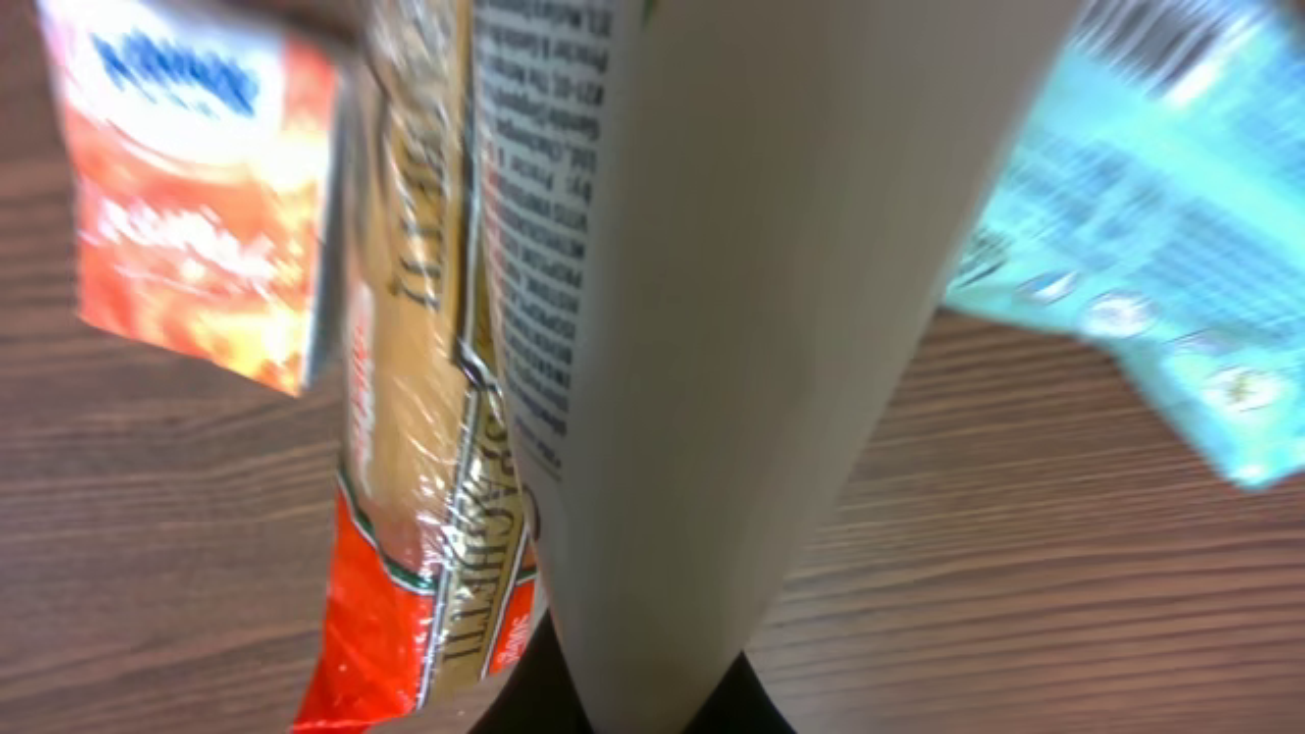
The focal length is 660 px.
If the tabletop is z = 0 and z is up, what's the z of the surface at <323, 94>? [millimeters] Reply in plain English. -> Relative to the tabletop, the height of the surface at <323, 94> is 29 mm.
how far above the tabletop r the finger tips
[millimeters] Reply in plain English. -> The tool tip's height over the tabletop is 87 mm.
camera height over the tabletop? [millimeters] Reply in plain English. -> The camera is 151 mm above the tabletop.
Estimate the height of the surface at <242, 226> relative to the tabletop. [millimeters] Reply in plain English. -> Relative to the tabletop, the height of the surface at <242, 226> is 30 mm.
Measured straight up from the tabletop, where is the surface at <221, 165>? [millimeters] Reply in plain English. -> Measured up from the tabletop, the surface at <221, 165> is at 30 mm.
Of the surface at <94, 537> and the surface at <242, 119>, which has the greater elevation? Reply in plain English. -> Of the surface at <94, 537> and the surface at <242, 119>, the surface at <242, 119> is higher.
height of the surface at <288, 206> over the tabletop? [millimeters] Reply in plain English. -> Relative to the tabletop, the height of the surface at <288, 206> is 30 mm.
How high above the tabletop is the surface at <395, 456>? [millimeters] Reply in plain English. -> The surface at <395, 456> is 47 mm above the tabletop.
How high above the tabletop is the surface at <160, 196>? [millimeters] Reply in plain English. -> The surface at <160, 196> is 30 mm above the tabletop.
